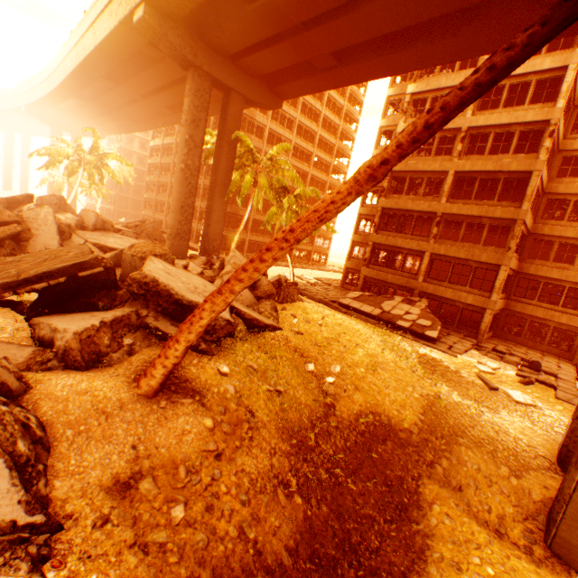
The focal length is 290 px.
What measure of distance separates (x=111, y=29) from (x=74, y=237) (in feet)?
49.5

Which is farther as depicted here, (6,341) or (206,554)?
(6,341)

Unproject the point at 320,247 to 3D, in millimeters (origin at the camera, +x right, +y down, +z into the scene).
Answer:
(5754, -7756, 53375)

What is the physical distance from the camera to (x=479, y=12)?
536 inches

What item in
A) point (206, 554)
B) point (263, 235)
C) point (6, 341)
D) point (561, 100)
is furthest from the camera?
point (263, 235)

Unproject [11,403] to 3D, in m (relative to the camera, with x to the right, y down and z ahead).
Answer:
(-4.22, 1.74, 4.39)

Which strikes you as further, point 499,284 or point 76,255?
point 499,284

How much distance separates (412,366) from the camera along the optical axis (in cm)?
1371

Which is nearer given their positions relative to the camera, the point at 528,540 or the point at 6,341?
the point at 6,341

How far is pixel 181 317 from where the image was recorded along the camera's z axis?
25.7ft

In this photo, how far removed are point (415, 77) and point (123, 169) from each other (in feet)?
173

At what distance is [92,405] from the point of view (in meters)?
5.05

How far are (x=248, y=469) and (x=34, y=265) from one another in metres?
6.81

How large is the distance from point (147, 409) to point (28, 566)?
247 centimetres

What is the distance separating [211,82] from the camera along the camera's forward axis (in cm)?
2059

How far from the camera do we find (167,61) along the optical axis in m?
22.7

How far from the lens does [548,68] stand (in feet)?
57.6

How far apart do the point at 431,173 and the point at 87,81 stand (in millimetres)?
35324

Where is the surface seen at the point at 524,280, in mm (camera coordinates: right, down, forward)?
(24358, -888, 29922)

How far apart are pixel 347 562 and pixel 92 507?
5.16 m

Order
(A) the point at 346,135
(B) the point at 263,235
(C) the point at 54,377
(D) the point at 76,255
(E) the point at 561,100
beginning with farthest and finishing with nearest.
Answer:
(A) the point at 346,135 > (B) the point at 263,235 > (E) the point at 561,100 > (D) the point at 76,255 > (C) the point at 54,377

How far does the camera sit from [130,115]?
38406 millimetres

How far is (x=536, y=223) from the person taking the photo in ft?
71.6
